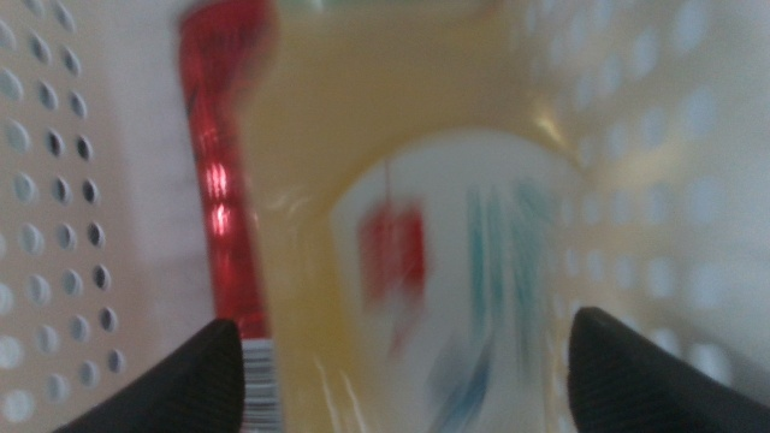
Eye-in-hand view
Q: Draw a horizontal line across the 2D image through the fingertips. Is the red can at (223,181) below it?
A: Nope.
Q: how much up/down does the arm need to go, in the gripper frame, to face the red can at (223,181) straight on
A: Up: 3 millimeters.
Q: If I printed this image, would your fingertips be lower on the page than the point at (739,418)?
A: Nope.
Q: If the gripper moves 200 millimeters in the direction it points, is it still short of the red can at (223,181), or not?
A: Nope.
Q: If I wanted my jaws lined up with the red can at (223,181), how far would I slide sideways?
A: Left: 69 millimeters.
